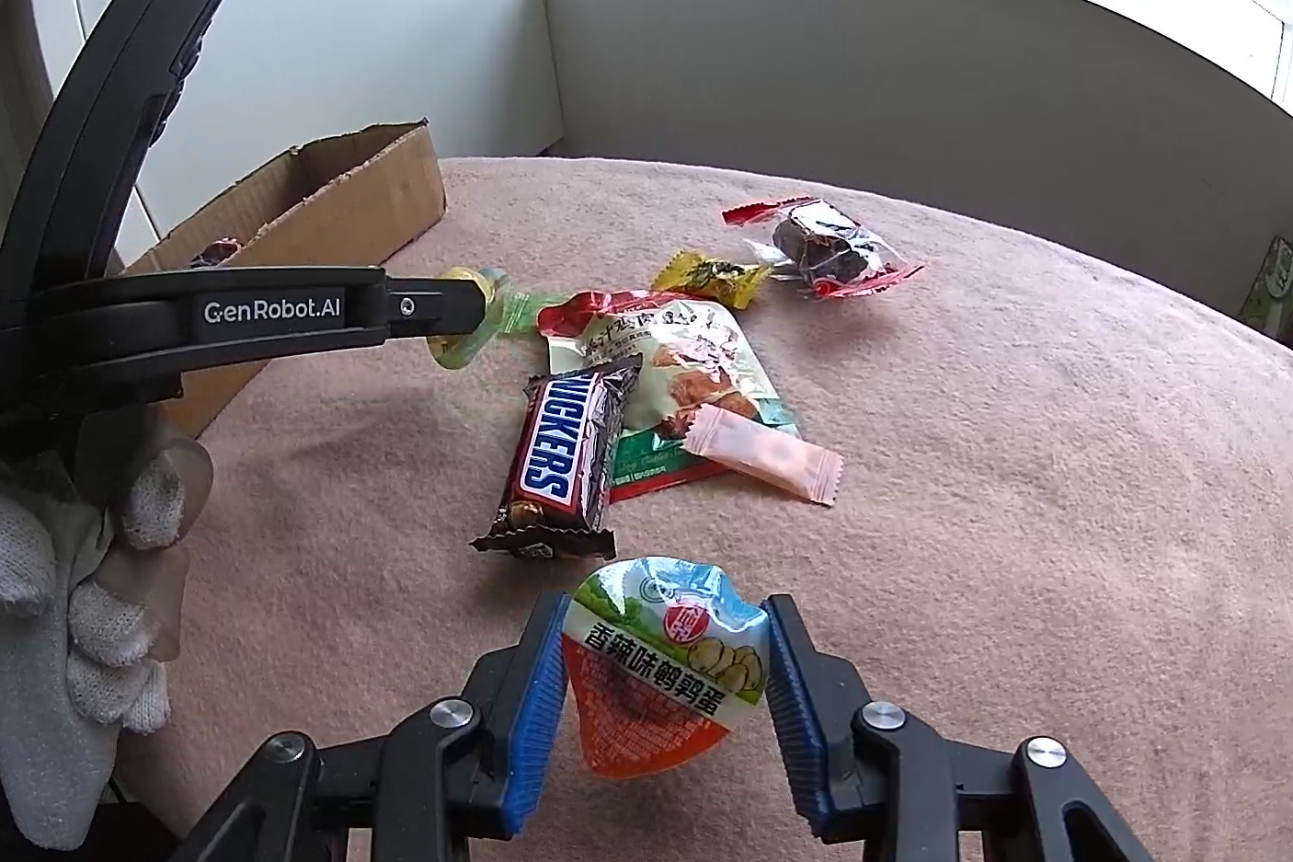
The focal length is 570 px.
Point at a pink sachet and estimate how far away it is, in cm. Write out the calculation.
Location: (766, 451)
Edges: (690, 424), (838, 484)
Span in pixels = sqrt((838 - 690)^2 + (484 - 424)^2) = 160 px
True span: about 5.0 cm
Distance = focal length * true span / span in pixels = 570 * 5.0 / 160 = 17.8 cm
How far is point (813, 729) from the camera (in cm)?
7.7
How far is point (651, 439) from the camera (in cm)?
18.2
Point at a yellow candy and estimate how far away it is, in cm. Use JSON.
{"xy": [713, 276], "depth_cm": 23.2}
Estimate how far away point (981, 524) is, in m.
0.156
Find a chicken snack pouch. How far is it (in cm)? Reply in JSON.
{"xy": [694, 367], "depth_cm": 19.3}
